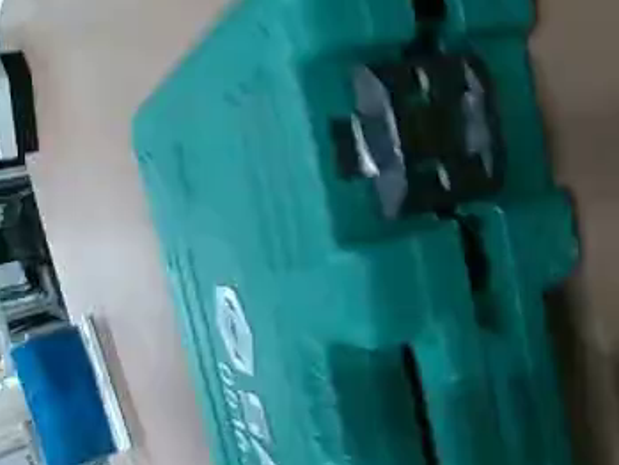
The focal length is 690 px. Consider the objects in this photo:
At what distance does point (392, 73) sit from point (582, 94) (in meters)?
0.065

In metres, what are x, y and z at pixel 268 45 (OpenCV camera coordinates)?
(-0.012, -0.056, 0.209)

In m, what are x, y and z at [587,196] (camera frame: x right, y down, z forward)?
(0.090, -0.012, 0.227)

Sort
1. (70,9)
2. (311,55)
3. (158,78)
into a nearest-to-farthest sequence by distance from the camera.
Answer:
(311,55)
(158,78)
(70,9)

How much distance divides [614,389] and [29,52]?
1015 millimetres

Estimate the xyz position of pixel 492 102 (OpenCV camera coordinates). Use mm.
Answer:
(54, -39, 210)

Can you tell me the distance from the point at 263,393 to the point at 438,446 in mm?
98

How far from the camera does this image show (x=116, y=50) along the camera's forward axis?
644 millimetres

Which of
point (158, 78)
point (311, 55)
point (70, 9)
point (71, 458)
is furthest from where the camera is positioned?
point (71, 458)

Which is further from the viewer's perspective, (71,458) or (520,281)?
(71,458)

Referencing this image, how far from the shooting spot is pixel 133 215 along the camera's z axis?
72.9 centimetres

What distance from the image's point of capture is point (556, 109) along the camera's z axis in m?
0.230

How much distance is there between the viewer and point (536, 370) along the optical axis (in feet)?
0.713

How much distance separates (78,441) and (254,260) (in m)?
0.939

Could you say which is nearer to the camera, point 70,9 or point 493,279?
point 493,279

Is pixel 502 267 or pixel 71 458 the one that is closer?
pixel 502 267

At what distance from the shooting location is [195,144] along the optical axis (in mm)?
295

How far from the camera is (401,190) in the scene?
198 mm

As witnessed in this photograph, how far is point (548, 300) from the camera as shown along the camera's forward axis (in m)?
0.250

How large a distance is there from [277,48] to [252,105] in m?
0.030

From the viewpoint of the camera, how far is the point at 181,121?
0.306 meters

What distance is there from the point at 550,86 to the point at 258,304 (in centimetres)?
13.0

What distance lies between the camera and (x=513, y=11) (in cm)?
22.2
